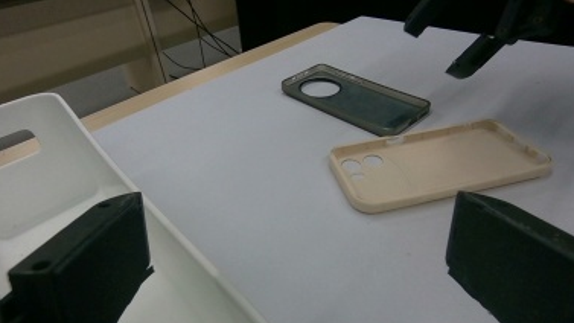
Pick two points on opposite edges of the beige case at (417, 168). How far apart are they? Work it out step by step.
Real size ≈ 17.5 cm
Edges: (338, 183), (533, 147)
Apparent size = √((533 − 338)² + (183 − 147)²) = 198 px
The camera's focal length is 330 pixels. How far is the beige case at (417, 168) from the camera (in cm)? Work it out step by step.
Depth = focal length × real size ÷ apparent size = 330 × 17.5 ÷ 198 = 29.2 cm
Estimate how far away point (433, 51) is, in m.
0.483
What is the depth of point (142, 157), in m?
0.342
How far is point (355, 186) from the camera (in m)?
0.281
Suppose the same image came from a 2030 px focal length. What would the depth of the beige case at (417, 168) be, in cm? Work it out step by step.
Depth = focal length × real size ÷ apparent size = 2030 × 17.5 ÷ 198 = 179.4 cm
